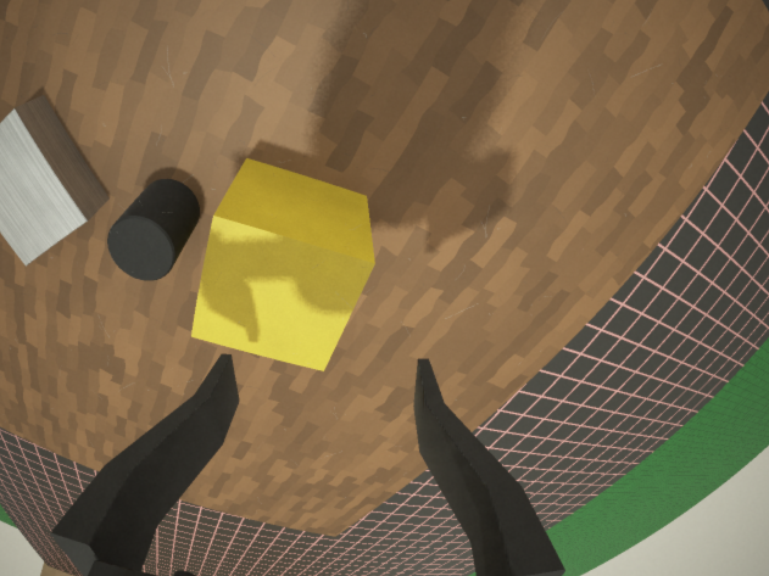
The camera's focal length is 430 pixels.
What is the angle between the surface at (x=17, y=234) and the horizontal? About 0 deg.
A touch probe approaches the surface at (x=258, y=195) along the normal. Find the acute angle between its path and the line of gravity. About 90 deg.
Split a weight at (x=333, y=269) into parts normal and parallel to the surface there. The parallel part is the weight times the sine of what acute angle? About 0 deg.
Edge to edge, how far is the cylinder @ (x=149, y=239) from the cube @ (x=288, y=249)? About 0.6 inches.
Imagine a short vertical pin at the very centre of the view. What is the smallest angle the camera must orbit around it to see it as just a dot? About 37 deg.
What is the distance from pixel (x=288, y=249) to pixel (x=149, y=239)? About 2.6 inches.
